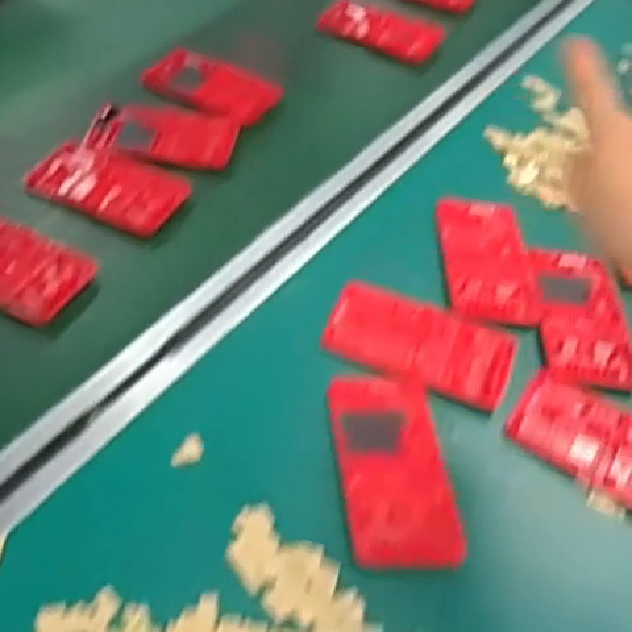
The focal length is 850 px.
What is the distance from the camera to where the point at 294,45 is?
0.805m

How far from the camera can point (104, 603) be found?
1.483ft

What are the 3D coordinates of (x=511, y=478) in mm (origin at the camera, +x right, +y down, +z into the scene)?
(117, 96, 536)

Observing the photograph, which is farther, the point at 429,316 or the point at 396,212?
the point at 396,212

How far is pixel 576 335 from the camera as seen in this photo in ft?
1.999

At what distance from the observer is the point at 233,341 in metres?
0.569

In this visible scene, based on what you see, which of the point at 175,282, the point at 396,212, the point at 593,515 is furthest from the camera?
the point at 396,212

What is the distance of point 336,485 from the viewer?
20.07 inches

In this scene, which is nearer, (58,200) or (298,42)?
(58,200)

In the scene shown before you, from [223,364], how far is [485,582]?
0.200 m

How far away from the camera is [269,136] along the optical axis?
0.708m

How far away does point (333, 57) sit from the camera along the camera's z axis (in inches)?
31.48

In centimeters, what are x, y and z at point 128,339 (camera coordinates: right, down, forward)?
(-12.7, 1.5, 57.0)

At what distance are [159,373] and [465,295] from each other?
8.87 inches

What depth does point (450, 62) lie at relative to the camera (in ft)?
2.685

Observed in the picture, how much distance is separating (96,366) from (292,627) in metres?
0.203

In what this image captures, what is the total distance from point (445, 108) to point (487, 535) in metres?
0.402

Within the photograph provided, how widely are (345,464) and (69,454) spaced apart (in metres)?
0.163

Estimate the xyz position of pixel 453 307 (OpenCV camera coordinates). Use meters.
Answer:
(0.096, -0.007, 0.611)

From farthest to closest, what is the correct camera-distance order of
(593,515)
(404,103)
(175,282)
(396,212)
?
(404,103) → (396,212) → (175,282) → (593,515)

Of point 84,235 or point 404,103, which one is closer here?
point 84,235

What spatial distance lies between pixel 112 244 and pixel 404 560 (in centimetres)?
29.6

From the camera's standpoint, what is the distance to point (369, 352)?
0.573 metres
